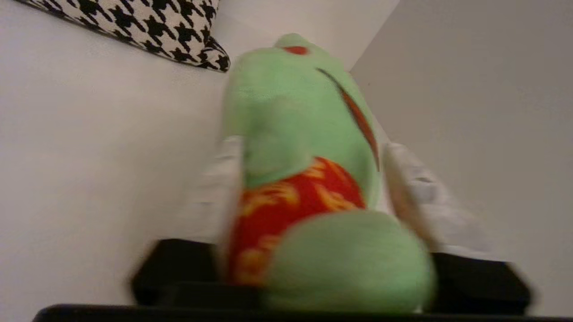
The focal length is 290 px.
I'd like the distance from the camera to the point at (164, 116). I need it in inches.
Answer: Close to 8.7 in.
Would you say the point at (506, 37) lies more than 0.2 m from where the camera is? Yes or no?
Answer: Yes.
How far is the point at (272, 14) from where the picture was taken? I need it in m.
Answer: Estimated at 0.382 m.
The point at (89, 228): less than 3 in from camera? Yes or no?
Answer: No.
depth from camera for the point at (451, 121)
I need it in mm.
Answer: It's about 321 mm away.
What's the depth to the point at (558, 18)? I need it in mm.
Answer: The camera is 253 mm from the point at (558, 18).
